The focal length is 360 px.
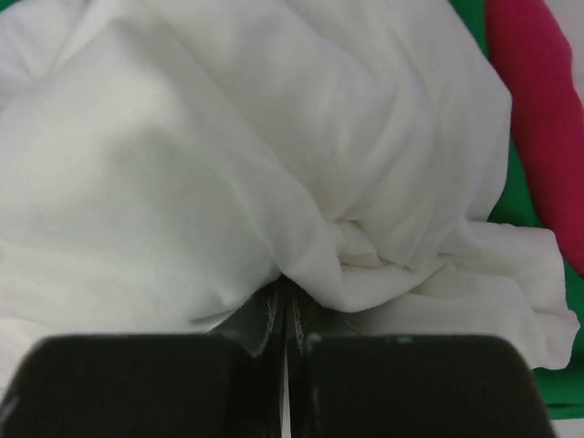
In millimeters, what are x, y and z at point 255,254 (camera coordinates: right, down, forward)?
(-10, 10, 105)

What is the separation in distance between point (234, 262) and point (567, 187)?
0.158 meters

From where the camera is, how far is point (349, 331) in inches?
2.94

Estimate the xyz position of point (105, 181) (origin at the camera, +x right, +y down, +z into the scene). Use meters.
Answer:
(-0.050, -0.011, 0.097)

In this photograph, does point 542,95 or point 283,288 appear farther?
point 542,95

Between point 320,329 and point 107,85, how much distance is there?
0.085 metres

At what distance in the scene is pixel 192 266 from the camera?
10.6 centimetres

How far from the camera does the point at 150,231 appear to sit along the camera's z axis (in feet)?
0.336

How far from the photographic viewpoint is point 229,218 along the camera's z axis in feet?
0.332

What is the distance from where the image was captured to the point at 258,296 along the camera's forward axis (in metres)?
0.104

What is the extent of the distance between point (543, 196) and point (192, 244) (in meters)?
0.164

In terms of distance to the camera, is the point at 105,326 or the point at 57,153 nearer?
the point at 57,153

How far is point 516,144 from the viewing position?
16.5 cm

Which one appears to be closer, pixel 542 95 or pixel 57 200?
pixel 57 200

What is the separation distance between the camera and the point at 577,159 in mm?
158

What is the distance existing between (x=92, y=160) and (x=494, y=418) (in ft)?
0.335

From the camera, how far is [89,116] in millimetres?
96
